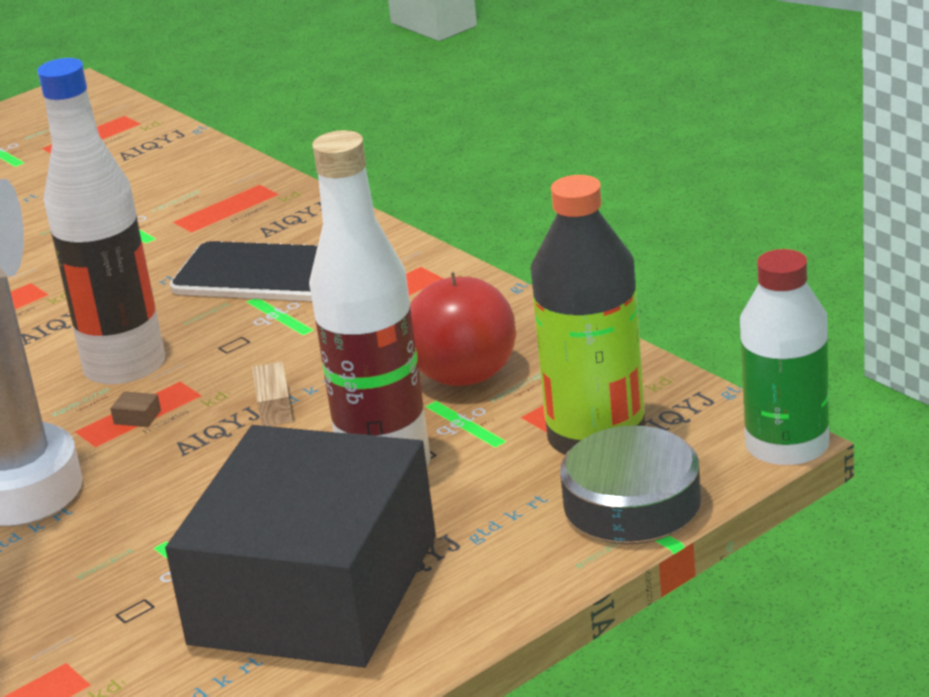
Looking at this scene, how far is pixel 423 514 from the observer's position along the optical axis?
126.0 cm

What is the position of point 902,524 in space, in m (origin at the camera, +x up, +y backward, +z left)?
(-0.210, -2.501, -0.525)

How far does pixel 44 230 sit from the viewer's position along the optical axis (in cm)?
170.8

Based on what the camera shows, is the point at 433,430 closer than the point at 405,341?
No

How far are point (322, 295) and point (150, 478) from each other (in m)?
0.196

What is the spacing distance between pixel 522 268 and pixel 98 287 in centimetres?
173.5

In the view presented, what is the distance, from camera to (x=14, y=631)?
1248mm

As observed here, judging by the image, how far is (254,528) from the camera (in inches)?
46.79

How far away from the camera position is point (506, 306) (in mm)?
1415

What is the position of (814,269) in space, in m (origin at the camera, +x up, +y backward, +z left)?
(0.115, -3.050, -0.511)

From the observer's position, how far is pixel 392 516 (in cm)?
120.8

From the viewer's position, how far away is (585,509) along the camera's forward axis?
1255mm

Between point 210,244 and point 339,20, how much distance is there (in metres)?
2.508

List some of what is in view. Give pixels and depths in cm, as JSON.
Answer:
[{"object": "can", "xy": [631, 484], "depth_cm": 125.2}, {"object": "block", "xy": [272, 394], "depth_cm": 141.1}]

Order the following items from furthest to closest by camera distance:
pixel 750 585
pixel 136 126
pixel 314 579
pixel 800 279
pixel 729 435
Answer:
1. pixel 750 585
2. pixel 136 126
3. pixel 729 435
4. pixel 800 279
5. pixel 314 579

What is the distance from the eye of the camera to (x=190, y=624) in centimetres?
120.9

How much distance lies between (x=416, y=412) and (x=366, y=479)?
0.118 m

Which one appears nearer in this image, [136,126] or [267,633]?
[267,633]
